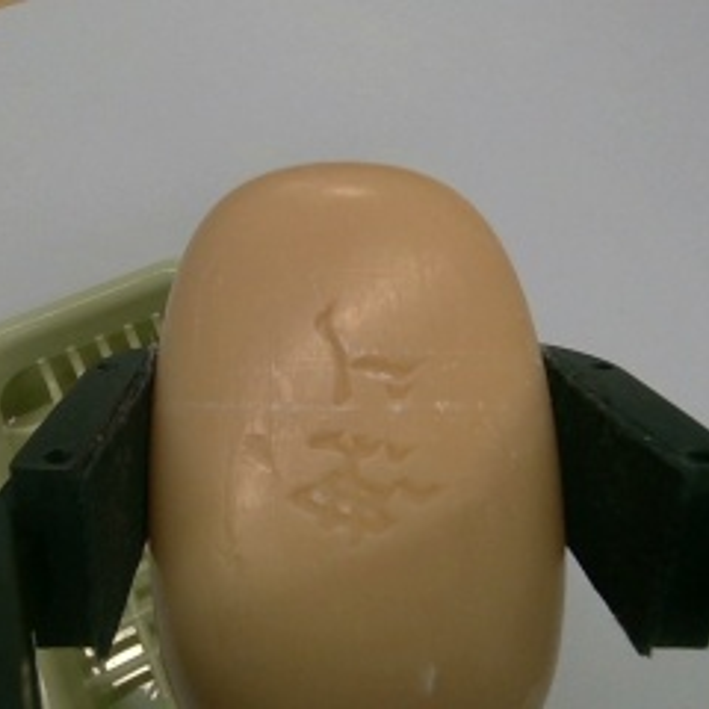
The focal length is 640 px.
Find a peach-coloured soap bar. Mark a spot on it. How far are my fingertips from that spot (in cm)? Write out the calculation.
Where the fingertips would meet: pixel (332, 397), depth ≈ 11.4 cm
Peach-coloured soap bar: pixel (358, 539), depth ≈ 7.1 cm
Ahead = object depth - fingertip depth = 7.1 - 11.4 = -4.3 cm
Right of the fingertips ≈ -0.1 cm
Down from the fingertips ≈ 1.3 cm
Straight-line distance = √(ahead² + right² + down²) = √((-4.3)² + (-0.1)² + 1.3²) = 4.5 cm
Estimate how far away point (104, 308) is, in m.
0.181
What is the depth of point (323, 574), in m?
0.070
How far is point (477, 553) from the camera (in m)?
0.073
